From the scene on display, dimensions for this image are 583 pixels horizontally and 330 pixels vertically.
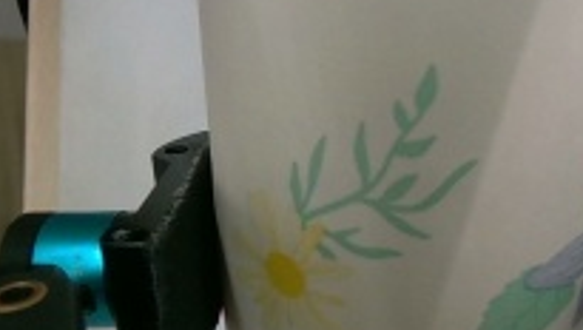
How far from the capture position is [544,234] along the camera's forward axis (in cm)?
7.1

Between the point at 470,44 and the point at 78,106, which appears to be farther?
the point at 78,106

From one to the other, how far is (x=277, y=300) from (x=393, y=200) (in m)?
0.024

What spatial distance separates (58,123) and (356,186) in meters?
0.181

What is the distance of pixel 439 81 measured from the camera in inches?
2.44

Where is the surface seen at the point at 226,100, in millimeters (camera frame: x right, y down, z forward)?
(-8, -8, 77)

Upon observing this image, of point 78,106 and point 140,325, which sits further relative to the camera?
point 78,106

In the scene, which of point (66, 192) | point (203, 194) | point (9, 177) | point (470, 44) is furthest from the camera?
point (9, 177)

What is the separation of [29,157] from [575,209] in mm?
194

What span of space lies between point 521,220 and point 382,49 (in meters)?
0.026

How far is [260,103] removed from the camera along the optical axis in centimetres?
7.2

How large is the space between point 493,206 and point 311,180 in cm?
2.1

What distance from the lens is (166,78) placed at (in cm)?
23.2

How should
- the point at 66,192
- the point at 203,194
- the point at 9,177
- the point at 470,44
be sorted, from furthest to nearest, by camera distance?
the point at 9,177 > the point at 66,192 > the point at 203,194 > the point at 470,44

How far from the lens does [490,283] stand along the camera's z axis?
0.072m

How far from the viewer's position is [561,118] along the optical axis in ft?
0.210

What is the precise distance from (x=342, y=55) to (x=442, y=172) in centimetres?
1.6

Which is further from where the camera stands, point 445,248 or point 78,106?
point 78,106

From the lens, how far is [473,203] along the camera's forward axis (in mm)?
67

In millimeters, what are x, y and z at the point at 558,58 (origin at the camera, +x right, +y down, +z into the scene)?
(27, -11, 61)

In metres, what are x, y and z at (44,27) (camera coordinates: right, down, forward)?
(-0.091, -0.051, 0.244)

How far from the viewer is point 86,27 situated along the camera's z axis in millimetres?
243

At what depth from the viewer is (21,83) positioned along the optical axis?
0.336 metres
